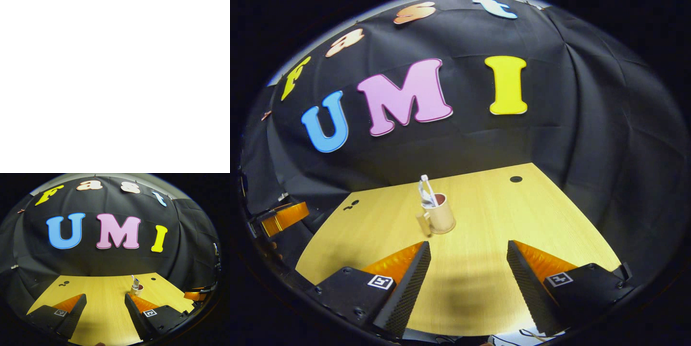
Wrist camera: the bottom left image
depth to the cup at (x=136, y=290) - 0.402 m.
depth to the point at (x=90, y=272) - 0.659 m.
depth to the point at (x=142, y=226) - 0.564 m.
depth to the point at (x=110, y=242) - 0.571 m.
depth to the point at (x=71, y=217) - 0.424 m.
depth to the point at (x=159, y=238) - 0.634 m.
